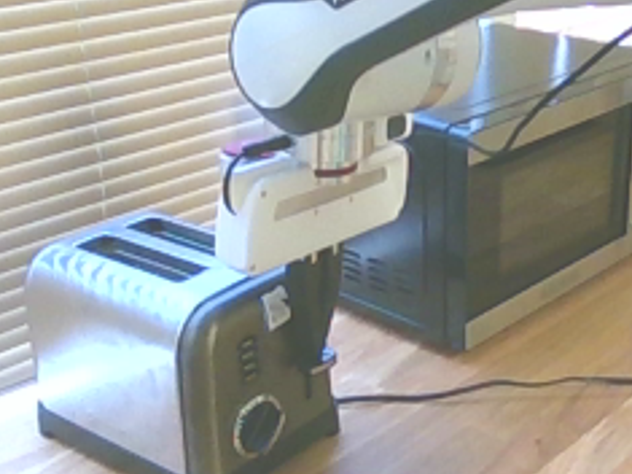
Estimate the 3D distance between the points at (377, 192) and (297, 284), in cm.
10.3
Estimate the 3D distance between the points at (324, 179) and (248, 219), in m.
0.077
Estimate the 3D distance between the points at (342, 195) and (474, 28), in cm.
19.1
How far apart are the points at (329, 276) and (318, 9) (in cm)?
29.7
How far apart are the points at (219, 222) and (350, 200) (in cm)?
12.3
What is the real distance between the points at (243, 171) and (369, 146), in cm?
10.6
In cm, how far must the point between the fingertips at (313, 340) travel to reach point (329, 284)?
5.6
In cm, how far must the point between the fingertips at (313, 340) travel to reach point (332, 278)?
6.0
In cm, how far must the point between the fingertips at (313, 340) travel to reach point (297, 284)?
6.1
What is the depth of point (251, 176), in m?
0.792
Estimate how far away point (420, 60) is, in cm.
71.4
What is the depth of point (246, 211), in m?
0.789
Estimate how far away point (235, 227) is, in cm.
79.8
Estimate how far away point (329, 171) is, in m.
0.839
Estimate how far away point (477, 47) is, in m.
0.748
